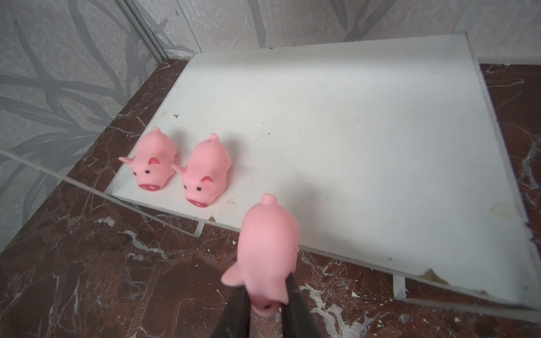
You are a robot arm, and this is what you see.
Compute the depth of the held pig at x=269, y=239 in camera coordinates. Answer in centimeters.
approx. 8.1 cm
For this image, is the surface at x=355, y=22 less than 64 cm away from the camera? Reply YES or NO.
YES
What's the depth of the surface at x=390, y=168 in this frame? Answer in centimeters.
approx. 12.5 cm
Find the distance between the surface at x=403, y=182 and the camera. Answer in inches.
approx. 4.7 in
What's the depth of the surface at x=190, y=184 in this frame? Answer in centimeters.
approx. 13.0 cm
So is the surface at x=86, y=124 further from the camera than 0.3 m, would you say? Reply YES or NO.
YES
